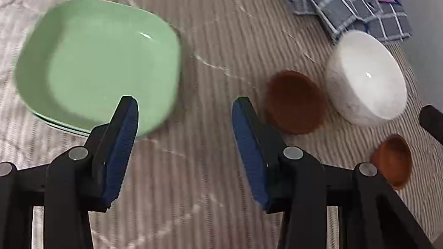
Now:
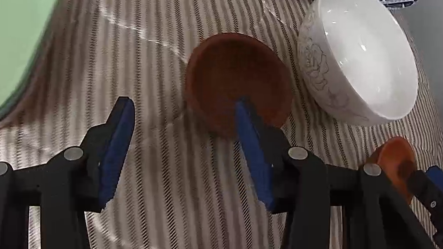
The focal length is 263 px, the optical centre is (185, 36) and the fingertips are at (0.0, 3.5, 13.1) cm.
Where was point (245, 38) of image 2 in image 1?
[296, 73]
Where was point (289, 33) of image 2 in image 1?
[318, 69]
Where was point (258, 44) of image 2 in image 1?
[304, 77]
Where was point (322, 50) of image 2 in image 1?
[342, 79]
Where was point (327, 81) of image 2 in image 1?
[346, 100]
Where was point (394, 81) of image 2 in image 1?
[391, 97]
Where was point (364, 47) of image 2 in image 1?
[370, 75]
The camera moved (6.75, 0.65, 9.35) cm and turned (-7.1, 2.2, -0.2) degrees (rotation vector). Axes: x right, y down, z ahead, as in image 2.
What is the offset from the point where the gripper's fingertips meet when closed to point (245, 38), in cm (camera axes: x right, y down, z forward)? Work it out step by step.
In image 1: (296, 73)
Lens distortion: too large to triangulate
Estimated depth ≈ 17.4 cm
Right of the camera = (x - centre x) × depth / focal length = (245 - 185) × 17.4 / 263 = 4.0 cm
Down from the camera = (y - centre y) × depth / focal length = (38 - 36) × 17.4 / 263 = 0.1 cm
Offset = (right, down, depth) - fingertips = (4.0, 0.1, 17.4) - (0.0, 3.5, 13.1) = (4.0, -3.4, 4.3) cm
Between the fingers? no
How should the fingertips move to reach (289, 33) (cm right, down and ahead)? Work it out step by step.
In image 1: (318, 69)
Lens distortion: too large to triangulate
Estimated depth ≈ 22.3 cm
Right of the camera ≈ 9.4 cm
Down from the camera ≈ -0.3 cm
Offset = (right, down, depth) - fingertips = (9.4, -0.3, 22.3) - (0.0, 3.5, 13.1) = (9.4, -3.8, 9.2) cm
Between the fingers? no
